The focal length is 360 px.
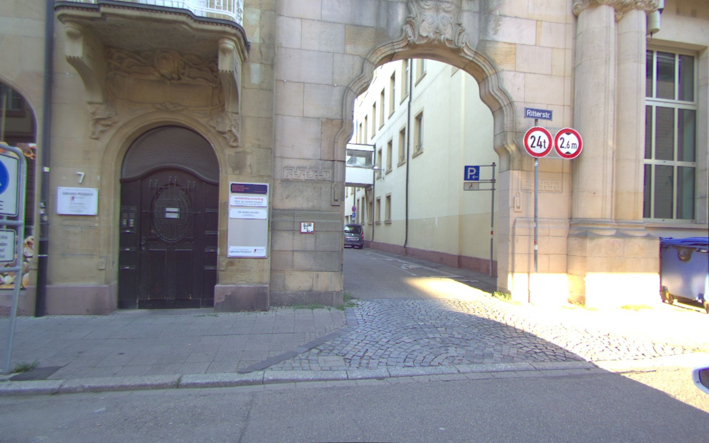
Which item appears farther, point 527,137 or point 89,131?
point 527,137

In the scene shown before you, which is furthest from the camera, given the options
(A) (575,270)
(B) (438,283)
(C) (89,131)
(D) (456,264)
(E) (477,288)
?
(D) (456,264)

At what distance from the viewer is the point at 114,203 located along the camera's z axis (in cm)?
595

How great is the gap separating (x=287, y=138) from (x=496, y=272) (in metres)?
4.91

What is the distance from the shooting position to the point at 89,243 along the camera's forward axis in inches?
221

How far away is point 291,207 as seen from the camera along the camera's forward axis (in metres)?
6.57

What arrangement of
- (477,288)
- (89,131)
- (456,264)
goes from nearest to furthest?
(89,131)
(477,288)
(456,264)

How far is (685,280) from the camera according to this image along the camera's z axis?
6970 millimetres

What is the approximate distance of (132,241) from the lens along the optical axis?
6.03 meters

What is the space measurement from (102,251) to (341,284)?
14.4ft

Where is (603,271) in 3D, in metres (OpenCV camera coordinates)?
(4.69, 0.87, 6.94)

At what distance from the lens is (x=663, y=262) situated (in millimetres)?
7436

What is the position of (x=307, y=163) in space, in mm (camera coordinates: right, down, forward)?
(-905, -1057, 6564)

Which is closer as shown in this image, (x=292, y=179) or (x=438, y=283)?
(x=292, y=179)

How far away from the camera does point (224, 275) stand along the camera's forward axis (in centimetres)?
595

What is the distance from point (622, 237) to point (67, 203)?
31.8 feet

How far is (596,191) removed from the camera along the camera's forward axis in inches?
277

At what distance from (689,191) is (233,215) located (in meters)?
9.93

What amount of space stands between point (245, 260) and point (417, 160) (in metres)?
11.9

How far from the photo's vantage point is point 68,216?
220 inches

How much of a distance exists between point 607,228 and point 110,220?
29.1 feet

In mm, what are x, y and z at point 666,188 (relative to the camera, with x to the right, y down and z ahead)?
(6952, -767, 8167)
